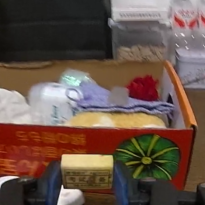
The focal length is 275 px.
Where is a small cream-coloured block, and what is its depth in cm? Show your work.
Pixel: (87, 169)
Opposite edges: (87, 154), (87, 190)
Size in the image = 190 - 154 = 36 px
Real size ≈ 1.8 cm
Depth = focal length · real size / size in the image = 275 · 1.8 / 36 = 13.8 cm
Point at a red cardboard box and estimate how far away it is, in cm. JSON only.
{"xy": [20, 149], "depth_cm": 23.5}
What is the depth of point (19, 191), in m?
0.09
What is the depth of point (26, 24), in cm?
56.5
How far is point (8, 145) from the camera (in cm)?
23.5
